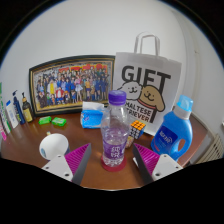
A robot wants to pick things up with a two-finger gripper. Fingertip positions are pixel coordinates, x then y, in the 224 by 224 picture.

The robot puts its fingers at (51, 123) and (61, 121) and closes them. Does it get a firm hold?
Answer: No

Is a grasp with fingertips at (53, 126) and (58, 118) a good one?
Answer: Yes

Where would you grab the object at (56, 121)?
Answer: [[56, 127], [67, 119]]

